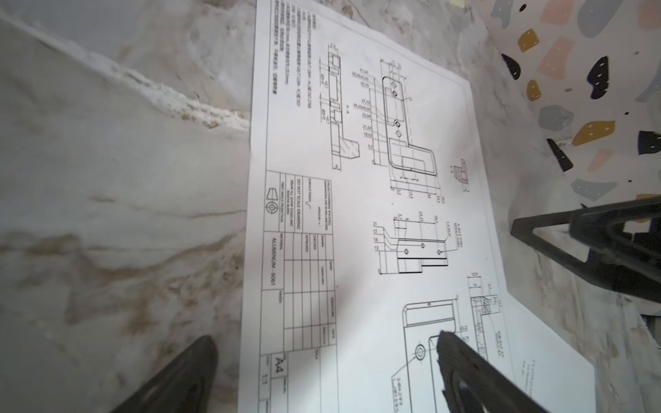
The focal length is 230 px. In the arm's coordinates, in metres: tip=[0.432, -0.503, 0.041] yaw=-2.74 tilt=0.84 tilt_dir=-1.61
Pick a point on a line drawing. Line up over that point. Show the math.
Line drawing: pixel (357, 178)
Going straight down, the gripper lands at: (303, 340)
Gap right in the picture ≈ 0.033 m
Gap up in the picture ≈ 0.085 m
Picture right, in the arm's axes = (cos(yaw), sin(yaw)) = (cos(-2.74), sin(-2.74)) = (-0.920, -0.391)
Picture up, in the arm's axes = (-sin(yaw), cos(yaw)) = (0.391, -0.920)
Move = gap right * picture right + gap up * picture up = 0.033 * (-0.920, -0.391) + 0.085 * (0.391, -0.920) = (0.003, -0.091) m
Goal = tip + move = (0.432, -0.503) + (0.003, -0.091) = (0.435, -0.594) m
Length of the move = sqrt(0.003^2 + (-0.091)^2) = 0.091 m
Lined up already (within 0.02 m)? 0.091 >= 0.02, so no
